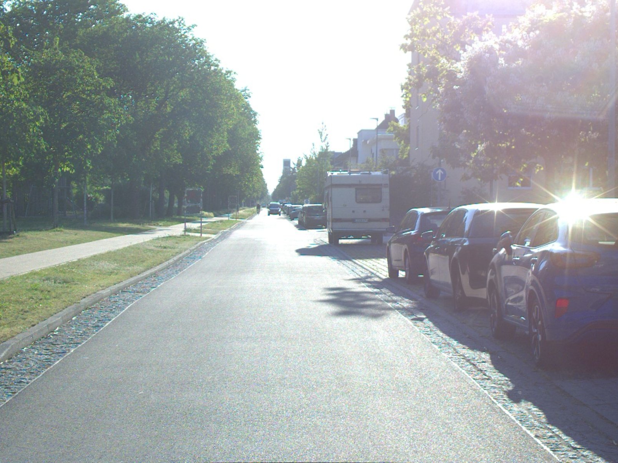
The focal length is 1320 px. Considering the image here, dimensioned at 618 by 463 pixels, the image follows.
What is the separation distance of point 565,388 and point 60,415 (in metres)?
4.29

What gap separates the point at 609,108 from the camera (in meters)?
29.4

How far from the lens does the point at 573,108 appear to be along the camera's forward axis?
28744 mm

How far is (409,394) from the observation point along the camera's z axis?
1066cm

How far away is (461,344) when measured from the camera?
47.3ft

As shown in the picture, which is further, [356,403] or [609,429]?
[356,403]

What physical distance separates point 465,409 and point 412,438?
144cm

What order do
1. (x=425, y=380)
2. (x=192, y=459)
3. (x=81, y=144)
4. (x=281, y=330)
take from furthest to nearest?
(x=81, y=144) → (x=281, y=330) → (x=425, y=380) → (x=192, y=459)

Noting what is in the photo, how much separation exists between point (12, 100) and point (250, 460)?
121ft

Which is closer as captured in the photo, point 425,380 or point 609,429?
point 609,429

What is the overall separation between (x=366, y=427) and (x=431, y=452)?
944 mm

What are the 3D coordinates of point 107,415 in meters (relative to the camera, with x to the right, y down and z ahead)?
(-1.46, 1.32, 9.58)

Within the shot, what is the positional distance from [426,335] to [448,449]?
278 inches

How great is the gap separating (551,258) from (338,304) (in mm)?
7200

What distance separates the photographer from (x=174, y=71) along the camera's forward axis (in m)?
79.1

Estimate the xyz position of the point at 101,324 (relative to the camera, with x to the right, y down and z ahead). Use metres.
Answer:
(-2.58, 1.15, 16.42)

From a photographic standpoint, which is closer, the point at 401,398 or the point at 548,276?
the point at 401,398

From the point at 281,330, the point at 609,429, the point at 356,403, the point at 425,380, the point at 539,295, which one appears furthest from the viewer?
the point at 281,330

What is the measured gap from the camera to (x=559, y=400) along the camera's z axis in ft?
34.9

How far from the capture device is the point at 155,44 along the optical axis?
78.4m

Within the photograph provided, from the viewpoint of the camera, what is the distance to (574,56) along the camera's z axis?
29554 mm

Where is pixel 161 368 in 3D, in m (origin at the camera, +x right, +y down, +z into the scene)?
(-1.34, 1.24, 12.03)

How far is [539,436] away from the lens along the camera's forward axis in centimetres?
894
